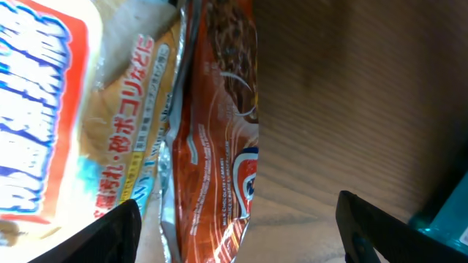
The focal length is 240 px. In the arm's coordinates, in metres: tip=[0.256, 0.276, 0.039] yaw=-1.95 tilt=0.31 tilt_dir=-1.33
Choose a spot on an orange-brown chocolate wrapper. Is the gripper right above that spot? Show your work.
Orange-brown chocolate wrapper: pixel (216, 131)
Spot straight below the gripper: (221, 194)
Gap right in the image ≈ -0.002 m
Gap up in the image ≈ 0.032 m
Image right, in the arm's axes = (cos(yaw), sin(yaw)) = (cos(-1.95), sin(-1.95)) = (-0.370, -0.929)
Image up, in the arm's axes = (-sin(yaw), cos(yaw)) = (0.929, -0.370)
Move = gap right × image right + gap up × image up = -0.002 × (-0.370, -0.929) + 0.032 × (0.929, -0.370) = (0.030, -0.010) m
Goal = tip + move = (0.256, 0.276) + (0.030, -0.010) = (0.286, 0.266) m
Length of the move = √(0.030² + (-0.010)²) = 0.032 m
Lined up (within 0.02 m)? 0.032 ≥ 0.02, so no
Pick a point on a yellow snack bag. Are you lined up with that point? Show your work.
Yellow snack bag: pixel (66, 109)
Spot straight below the gripper: (221, 194)
Gap right in the image ≈ -0.059 m
Gap up in the image ≈ 0.042 m
Image right, in the arm's axes = (cos(yaw), sin(yaw)) = (cos(-1.95), sin(-1.95)) = (-0.370, -0.929)
Image up, in the arm's axes = (-sin(yaw), cos(yaw)) = (0.929, -0.370)
Move = gap right × image right + gap up × image up = -0.059 × (-0.370, -0.929) + 0.042 × (0.929, -0.370) = (0.061, 0.039) m
Goal = tip + move = (0.256, 0.276) + (0.061, 0.039) = (0.317, 0.315) m
Length of the move = √(0.061² + 0.039²) = 0.072 m
Lined up (within 0.02 m)? 0.072 ≥ 0.02, so no
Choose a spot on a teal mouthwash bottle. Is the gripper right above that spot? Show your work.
Teal mouthwash bottle: pixel (446, 218)
Spot straight below the gripper: (221, 194)
Gap right in the image ≈ 0.190 m
Gap up in the image ≈ -0.057 m
Image right, in the arm's axes = (cos(yaw), sin(yaw)) = (cos(-1.95), sin(-1.95)) = (-0.370, -0.929)
Image up, in the arm's axes = (-sin(yaw), cos(yaw)) = (0.929, -0.370)
Move = gap right × image right + gap up × image up = 0.190 × (-0.370, -0.929) + (-0.057) × (0.929, -0.370) = (-0.123, -0.155) m
Goal = tip + move = (0.256, 0.276) + (-0.123, -0.155) = (0.133, 0.121) m
Length of the move = √((-0.123)² + (-0.155)²) = 0.198 m
Lined up (within 0.02 m)? 0.198 ≥ 0.02, so no
